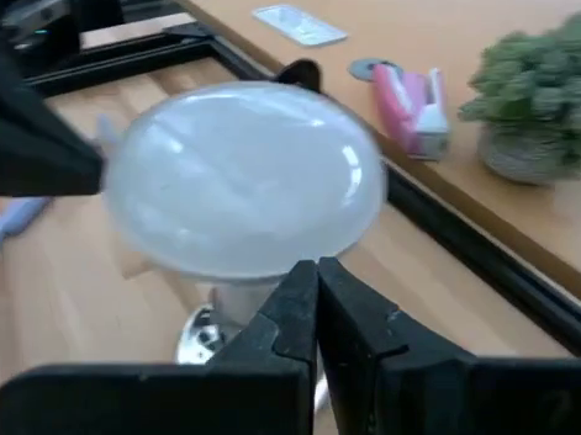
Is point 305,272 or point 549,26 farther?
point 549,26

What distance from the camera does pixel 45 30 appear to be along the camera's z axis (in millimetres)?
189

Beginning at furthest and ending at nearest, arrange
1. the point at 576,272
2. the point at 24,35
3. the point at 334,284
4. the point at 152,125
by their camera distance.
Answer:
the point at 576,272 → the point at 24,35 → the point at 152,125 → the point at 334,284

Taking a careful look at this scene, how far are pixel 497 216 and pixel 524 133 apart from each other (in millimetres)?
73

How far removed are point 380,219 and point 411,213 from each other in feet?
0.08

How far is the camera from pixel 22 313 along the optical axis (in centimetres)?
26.9

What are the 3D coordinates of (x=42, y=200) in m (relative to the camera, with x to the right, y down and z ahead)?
(-0.215, -0.015, 0.340)

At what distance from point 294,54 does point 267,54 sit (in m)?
0.04

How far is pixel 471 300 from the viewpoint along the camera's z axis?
292 mm

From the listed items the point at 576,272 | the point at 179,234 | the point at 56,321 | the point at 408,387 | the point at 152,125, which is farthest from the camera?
the point at 576,272

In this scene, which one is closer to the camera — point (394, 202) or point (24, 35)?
point (24, 35)

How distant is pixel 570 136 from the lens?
0.32 metres

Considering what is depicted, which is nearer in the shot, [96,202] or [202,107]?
[202,107]

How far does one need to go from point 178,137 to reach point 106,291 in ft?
0.61

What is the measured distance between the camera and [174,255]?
12.0 cm

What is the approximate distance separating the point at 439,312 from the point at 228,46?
1.442 ft

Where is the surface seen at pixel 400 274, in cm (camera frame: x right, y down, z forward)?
(8.2, 4.2, 30.6)

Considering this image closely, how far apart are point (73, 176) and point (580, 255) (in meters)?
0.37

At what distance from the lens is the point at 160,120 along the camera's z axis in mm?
148

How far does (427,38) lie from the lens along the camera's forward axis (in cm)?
63.7

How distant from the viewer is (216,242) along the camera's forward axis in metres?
0.12

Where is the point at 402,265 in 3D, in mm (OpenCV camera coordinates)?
(86, 37, 313)

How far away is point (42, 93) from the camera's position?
462 mm
